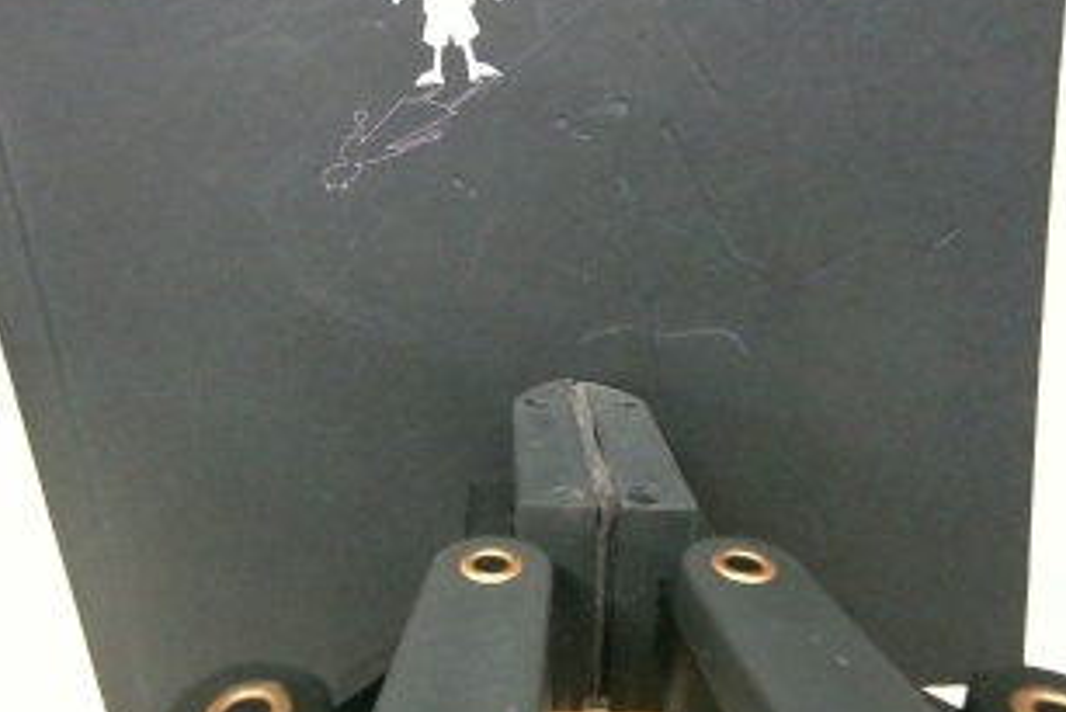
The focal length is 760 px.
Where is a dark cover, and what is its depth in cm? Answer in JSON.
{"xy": [710, 217], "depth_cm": 9.9}
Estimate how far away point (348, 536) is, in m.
0.120
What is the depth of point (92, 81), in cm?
10.1
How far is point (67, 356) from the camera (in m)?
0.117
